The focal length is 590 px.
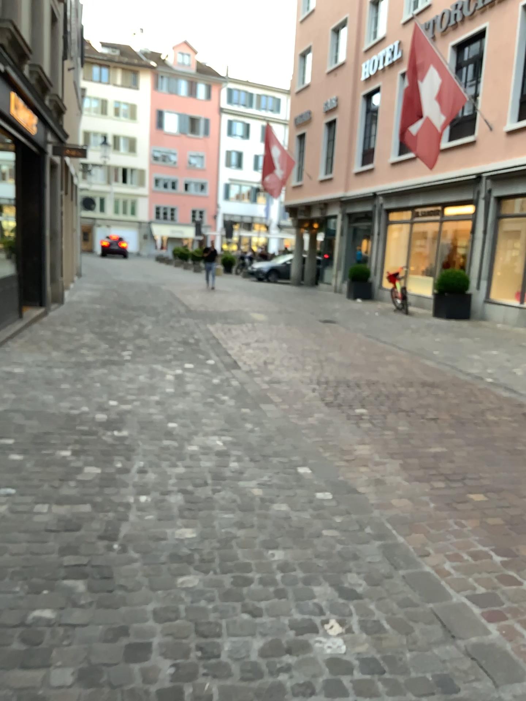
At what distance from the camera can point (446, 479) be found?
12.0 ft

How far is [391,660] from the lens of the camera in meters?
2.00

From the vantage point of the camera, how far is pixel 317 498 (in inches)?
130

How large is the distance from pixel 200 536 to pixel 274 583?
50cm

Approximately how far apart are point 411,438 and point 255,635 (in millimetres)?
2679

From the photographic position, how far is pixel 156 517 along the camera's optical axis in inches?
115

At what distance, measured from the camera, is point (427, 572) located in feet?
8.41

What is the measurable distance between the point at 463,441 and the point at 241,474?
1.83 metres

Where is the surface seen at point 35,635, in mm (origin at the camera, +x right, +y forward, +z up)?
(-758, 1975, -980)

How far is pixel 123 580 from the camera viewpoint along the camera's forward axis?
234 centimetres

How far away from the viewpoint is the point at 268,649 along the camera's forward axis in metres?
1.99

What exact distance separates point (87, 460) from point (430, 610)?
220 centimetres

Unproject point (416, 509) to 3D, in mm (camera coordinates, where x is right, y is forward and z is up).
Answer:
(840, 3205, -906)

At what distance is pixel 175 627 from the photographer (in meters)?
2.07

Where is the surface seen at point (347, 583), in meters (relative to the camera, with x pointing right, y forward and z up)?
(0.36, 2.44, -1.00)

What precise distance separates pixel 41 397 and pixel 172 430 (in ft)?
4.30

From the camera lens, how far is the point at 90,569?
240 centimetres
